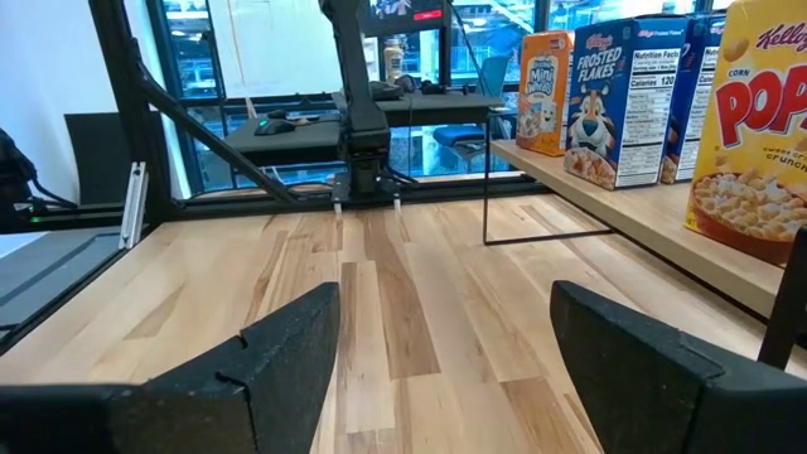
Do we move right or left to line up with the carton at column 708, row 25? Right!
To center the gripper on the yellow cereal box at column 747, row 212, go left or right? Pretty sure it's right.
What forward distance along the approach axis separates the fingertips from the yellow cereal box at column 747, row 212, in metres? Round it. The yellow cereal box at column 747, row 212 is 0.10 metres ahead.
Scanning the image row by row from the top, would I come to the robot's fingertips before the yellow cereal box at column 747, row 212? No.
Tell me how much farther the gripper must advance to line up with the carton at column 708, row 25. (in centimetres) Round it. The carton at column 708, row 25 is 22 centimetres ahead.
